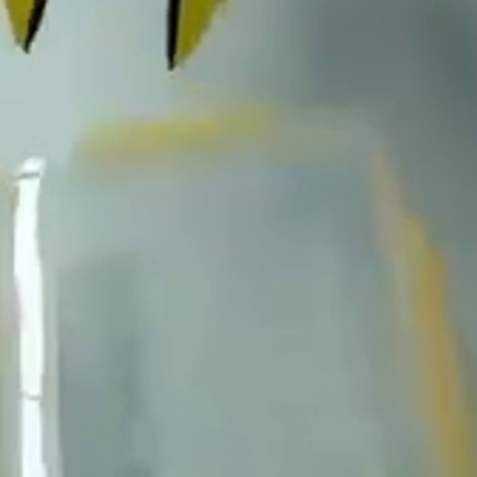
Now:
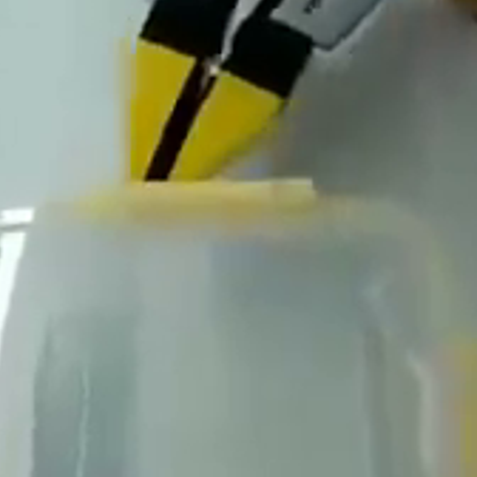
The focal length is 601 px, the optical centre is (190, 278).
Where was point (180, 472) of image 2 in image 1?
[186, 399]
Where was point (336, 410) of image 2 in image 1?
[321, 330]
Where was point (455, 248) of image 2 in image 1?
[419, 176]
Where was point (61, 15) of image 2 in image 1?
hidden
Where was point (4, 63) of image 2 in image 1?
out of view
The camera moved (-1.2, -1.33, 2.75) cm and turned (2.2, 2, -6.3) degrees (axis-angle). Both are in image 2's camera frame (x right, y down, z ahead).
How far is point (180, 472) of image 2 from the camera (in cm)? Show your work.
Match in image 1: (186, 399)
Lens distortion: too large to triangulate
Estimated depth: about 20.9 cm
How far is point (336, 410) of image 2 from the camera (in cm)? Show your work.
Match in image 1: (321, 330)
Lens distortion: too large to triangulate
Estimated depth: about 21.6 cm
